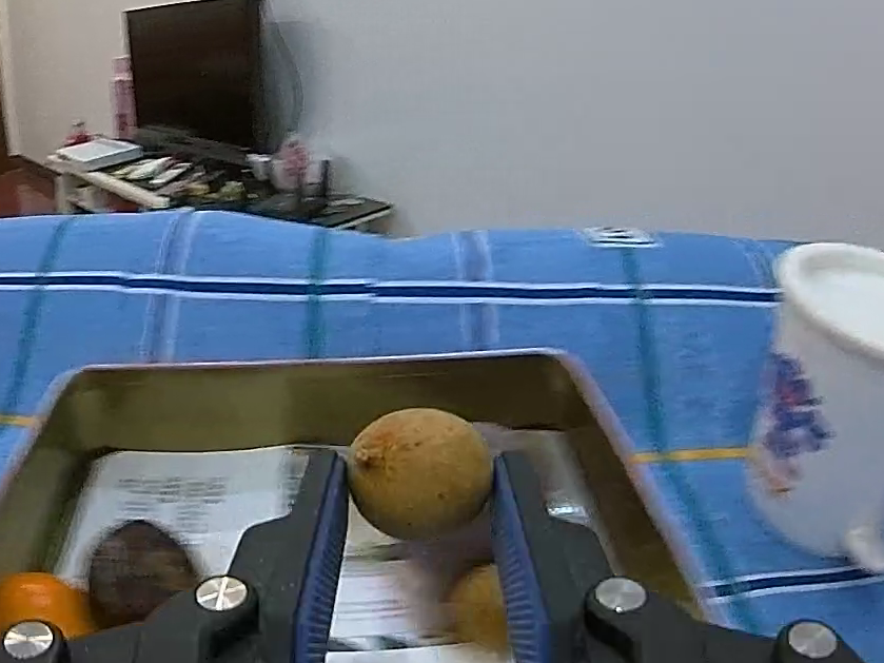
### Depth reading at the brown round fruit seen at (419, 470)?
11.0 cm

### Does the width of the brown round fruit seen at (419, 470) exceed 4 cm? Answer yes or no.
no

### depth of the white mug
17.5 cm

